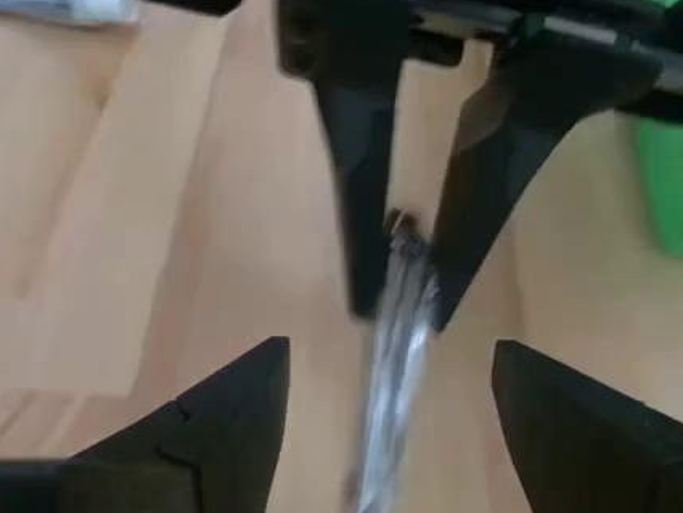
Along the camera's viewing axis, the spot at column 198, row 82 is 25.2cm out.
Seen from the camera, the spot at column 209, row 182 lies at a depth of 22.1cm.
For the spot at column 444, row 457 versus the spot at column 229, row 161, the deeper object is the spot at column 229, row 161.
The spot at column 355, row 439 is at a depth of 16.8cm.
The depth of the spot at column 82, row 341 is 18.1cm.
